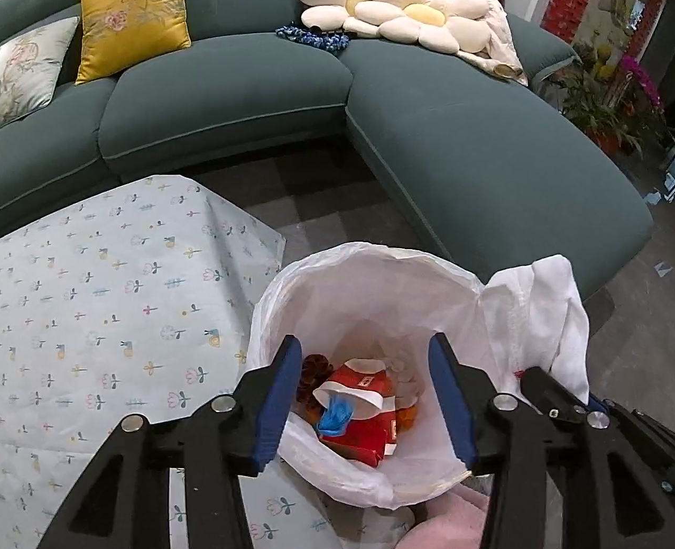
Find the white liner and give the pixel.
(362, 256)
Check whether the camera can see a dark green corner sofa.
Yes.
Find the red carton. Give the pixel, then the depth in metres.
(362, 427), 0.372 m
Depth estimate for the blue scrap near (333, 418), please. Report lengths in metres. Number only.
0.353
